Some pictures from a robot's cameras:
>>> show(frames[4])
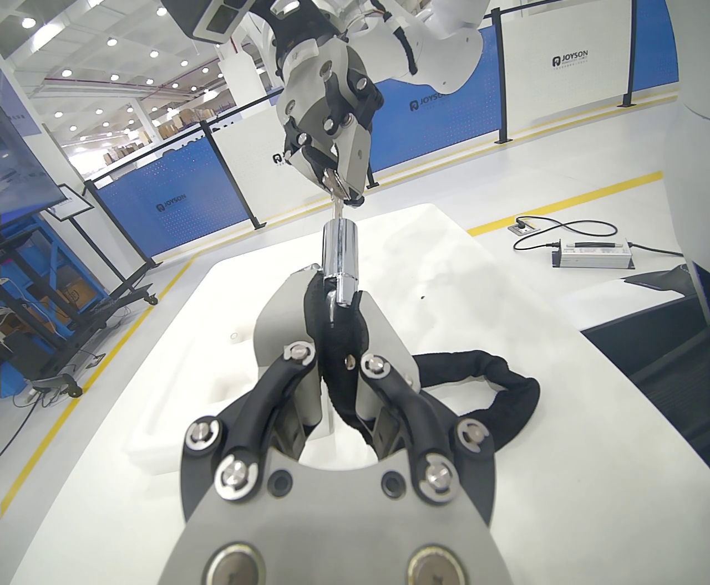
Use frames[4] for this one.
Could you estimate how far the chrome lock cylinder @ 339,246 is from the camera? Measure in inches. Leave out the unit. 5.1
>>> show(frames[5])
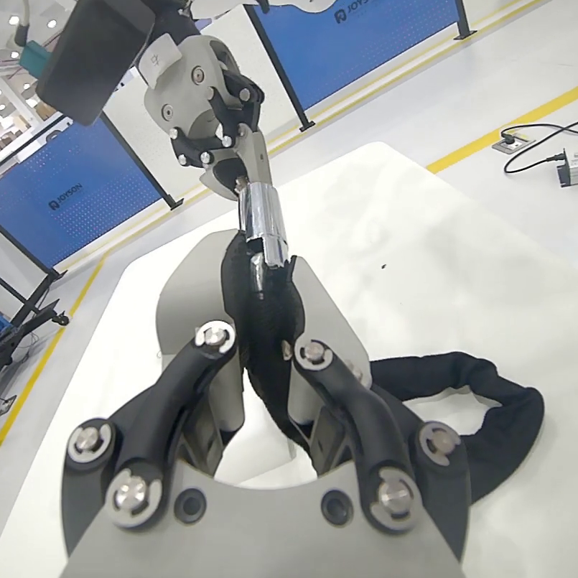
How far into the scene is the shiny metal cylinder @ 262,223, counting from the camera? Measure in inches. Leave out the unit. 4.9
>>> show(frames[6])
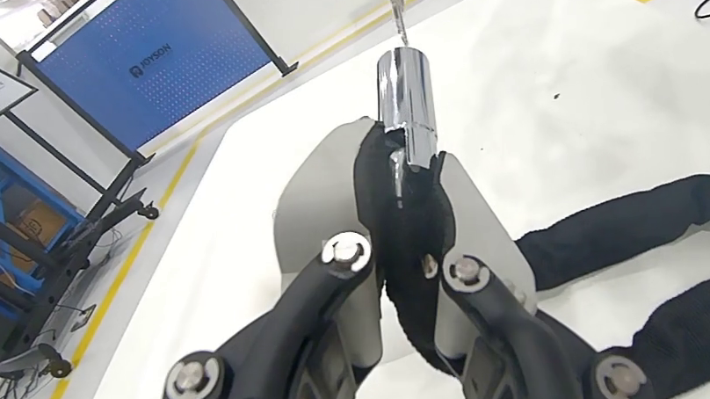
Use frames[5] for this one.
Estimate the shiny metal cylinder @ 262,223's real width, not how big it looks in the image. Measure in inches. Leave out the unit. 0.6
